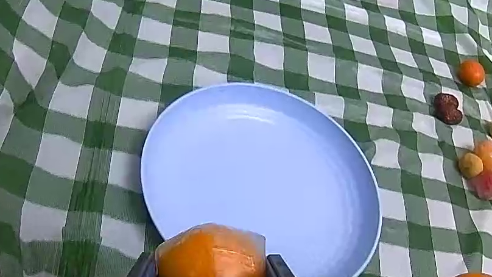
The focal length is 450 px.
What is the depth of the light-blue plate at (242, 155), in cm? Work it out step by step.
Real span ~ 19.7 cm
Edge pixels: (146, 139), (380, 214)
Span in pixels = sqrt((380 - 146)**2 + (214 - 139)**2) = 246 px
Distance = focal length * real span / span in pixels = 450 * 19.7 / 246 = 36.0 cm
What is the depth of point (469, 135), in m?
0.473
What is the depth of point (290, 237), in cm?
34.1
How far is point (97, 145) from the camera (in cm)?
34.4
